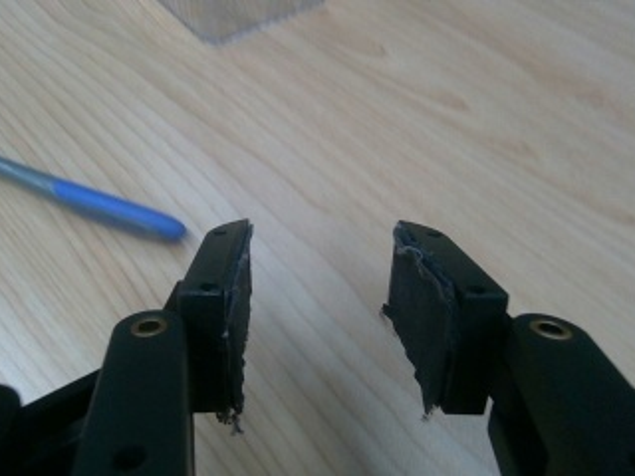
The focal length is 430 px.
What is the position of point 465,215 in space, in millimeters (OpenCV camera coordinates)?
(58, -9, 176)

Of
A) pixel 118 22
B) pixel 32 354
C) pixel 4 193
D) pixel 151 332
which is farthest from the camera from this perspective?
pixel 118 22

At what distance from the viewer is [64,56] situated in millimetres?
188

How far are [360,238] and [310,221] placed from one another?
0.064ft

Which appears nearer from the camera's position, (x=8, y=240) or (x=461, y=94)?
(x=8, y=240)

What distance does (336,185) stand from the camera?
173mm

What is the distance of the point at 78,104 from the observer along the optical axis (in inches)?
6.87

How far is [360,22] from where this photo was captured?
9.17 inches

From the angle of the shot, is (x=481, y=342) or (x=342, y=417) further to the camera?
(x=342, y=417)

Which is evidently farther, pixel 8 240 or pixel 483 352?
pixel 8 240

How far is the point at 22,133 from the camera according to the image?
16.2cm

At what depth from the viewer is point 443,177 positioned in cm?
18.5

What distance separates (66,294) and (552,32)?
28.0cm

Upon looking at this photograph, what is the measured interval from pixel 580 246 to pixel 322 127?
113 millimetres

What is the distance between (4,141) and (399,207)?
0.518 ft

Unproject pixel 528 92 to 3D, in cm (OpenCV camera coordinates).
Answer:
(10.4, -7.2, 22.3)

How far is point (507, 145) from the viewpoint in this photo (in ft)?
0.659

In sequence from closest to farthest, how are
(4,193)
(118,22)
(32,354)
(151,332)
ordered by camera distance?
(151,332) → (32,354) → (4,193) → (118,22)

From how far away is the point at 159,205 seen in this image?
0.511ft

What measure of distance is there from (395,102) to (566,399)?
0.170m

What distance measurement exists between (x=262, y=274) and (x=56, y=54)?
0.481ft

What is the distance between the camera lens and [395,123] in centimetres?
19.7

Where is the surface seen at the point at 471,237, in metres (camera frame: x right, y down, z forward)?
(0.058, 0.000, 0.171)
